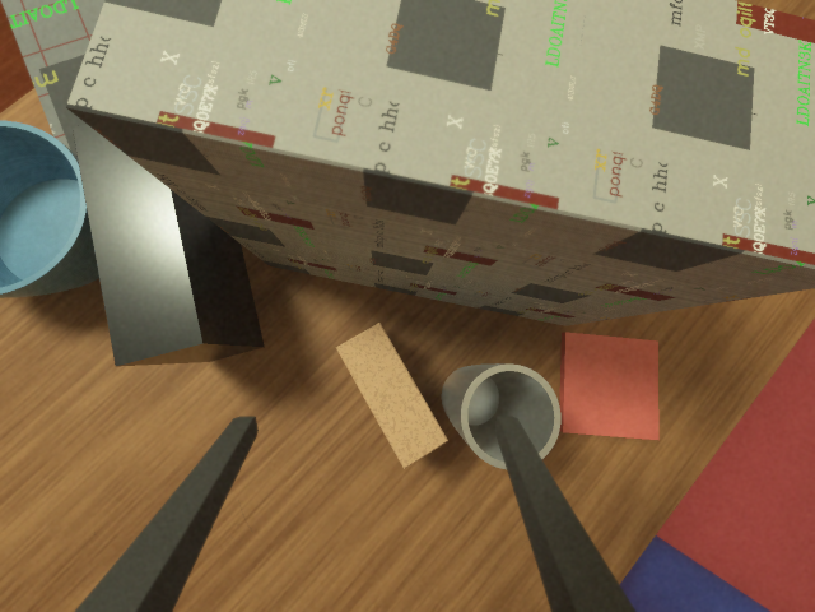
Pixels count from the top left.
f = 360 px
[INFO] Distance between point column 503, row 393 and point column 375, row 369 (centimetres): 10.7
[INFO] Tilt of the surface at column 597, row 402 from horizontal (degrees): 0
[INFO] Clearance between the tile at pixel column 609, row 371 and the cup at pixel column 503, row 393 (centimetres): 4.6
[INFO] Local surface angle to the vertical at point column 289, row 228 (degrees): 0
